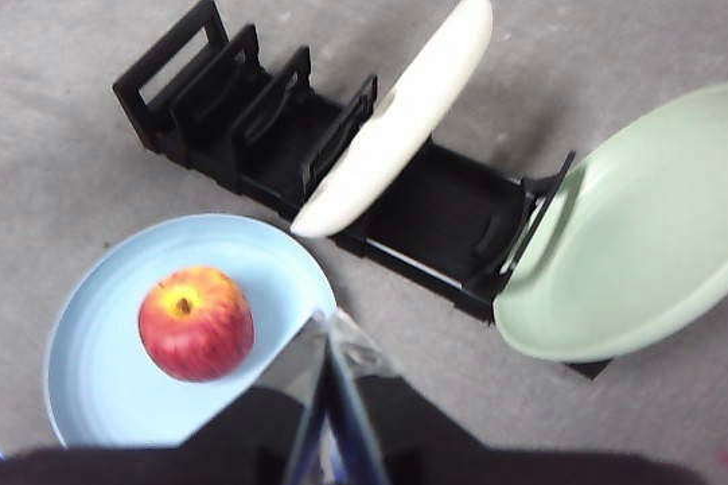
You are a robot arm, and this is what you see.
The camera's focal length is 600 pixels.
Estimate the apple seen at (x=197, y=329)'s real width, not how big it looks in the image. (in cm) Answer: 6.5cm or so.
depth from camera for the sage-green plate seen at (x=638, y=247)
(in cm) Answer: Maybe 36.2cm.
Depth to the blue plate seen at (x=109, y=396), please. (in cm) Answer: Around 40.9cm.
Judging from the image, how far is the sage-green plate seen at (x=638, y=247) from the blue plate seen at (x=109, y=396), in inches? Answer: roughly 13.8in
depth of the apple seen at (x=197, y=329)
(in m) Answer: Around 0.366m.
